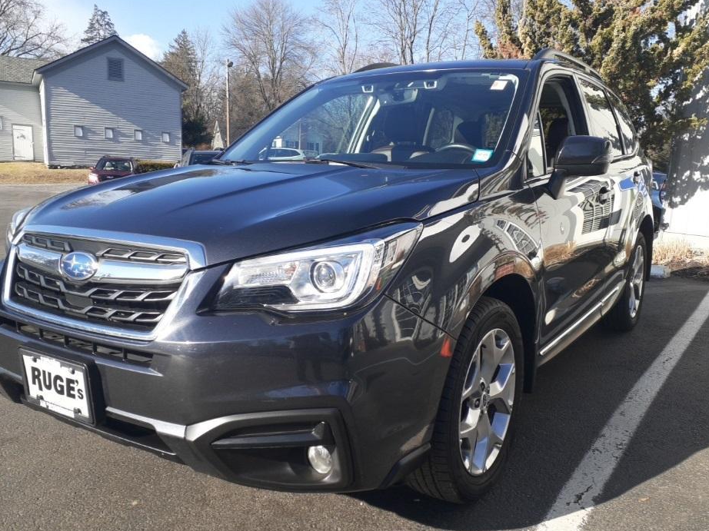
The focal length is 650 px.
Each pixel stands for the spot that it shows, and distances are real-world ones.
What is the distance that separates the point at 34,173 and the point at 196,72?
42.8 m

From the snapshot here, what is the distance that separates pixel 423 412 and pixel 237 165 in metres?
1.72

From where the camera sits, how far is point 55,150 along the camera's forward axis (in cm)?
3755

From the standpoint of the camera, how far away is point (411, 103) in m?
3.48

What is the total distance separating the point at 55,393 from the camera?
7.38 ft

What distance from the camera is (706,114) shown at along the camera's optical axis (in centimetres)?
1077

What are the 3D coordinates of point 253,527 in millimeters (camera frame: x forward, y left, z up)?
(2482, 389, -1009)

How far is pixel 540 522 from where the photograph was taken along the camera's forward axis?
2522 mm

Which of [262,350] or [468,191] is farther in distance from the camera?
[468,191]

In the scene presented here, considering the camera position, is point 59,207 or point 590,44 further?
point 590,44

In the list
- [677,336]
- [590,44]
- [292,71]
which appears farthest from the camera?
[292,71]

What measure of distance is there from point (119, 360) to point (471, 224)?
131cm

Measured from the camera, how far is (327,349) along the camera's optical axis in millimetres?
1912

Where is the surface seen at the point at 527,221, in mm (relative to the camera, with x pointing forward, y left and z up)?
(2821, -758, 191)

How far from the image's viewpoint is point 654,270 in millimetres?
8213

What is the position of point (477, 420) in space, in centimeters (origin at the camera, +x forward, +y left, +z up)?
(257, -49, -62)

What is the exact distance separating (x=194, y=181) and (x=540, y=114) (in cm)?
175

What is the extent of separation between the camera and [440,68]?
3.65 metres

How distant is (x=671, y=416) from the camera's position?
3.65 meters

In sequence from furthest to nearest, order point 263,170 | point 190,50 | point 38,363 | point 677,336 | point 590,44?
point 190,50, point 590,44, point 677,336, point 263,170, point 38,363

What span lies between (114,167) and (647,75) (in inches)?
769

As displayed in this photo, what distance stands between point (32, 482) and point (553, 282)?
2.52 meters

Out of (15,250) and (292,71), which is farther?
(292,71)
